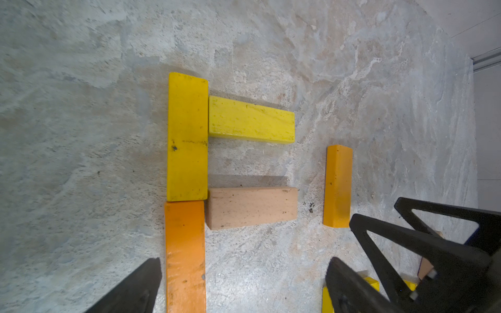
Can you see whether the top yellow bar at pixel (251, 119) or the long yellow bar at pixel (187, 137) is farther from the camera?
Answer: the top yellow bar
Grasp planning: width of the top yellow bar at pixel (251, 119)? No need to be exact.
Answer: 30 millimetres
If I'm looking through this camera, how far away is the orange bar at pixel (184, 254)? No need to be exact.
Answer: 127 millimetres
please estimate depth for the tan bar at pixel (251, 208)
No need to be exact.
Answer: 149 millimetres
